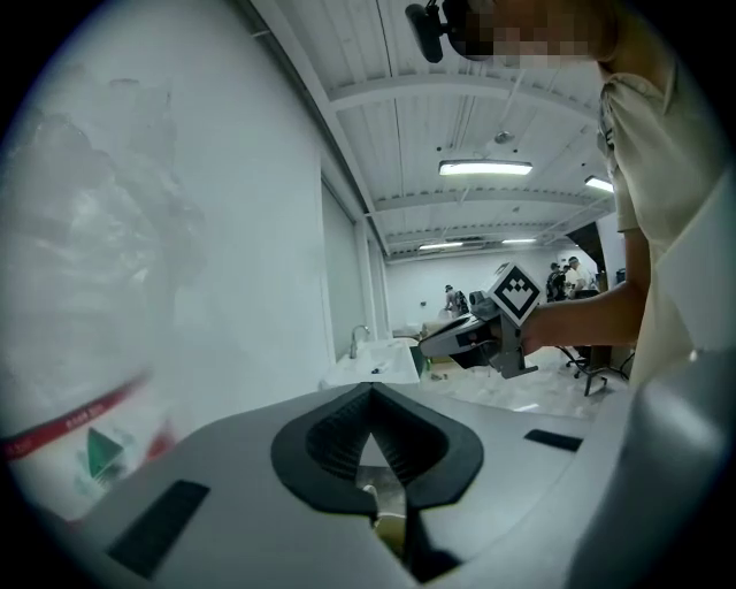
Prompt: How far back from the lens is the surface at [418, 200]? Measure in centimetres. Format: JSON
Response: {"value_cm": 280.2}

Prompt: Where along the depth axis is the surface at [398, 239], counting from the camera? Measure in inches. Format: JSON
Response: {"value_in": 182.6}

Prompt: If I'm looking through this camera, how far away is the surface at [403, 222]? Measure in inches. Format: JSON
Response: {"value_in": 151.6}

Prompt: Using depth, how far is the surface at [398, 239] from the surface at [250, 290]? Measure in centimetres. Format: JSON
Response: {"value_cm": 451.9}

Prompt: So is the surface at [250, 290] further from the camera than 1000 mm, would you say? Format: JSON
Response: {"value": false}

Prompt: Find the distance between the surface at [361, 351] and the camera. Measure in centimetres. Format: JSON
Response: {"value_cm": 169.8}

